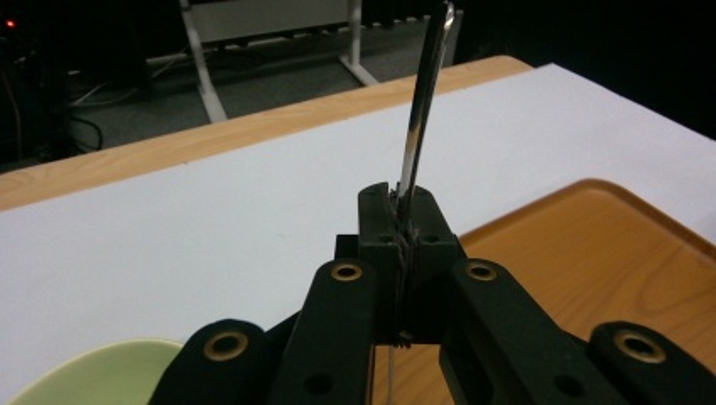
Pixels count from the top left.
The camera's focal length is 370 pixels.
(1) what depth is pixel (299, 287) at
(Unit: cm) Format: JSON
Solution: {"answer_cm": 29.5}
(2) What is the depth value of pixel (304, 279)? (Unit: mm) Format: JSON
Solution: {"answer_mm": 300}
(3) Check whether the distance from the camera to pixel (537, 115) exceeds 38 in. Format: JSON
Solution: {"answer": false}
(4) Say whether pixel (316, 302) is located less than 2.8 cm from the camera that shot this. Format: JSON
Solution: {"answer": false}
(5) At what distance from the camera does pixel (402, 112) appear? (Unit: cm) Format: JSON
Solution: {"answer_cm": 48.7}
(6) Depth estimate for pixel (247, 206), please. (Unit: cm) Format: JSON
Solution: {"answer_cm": 35.7}
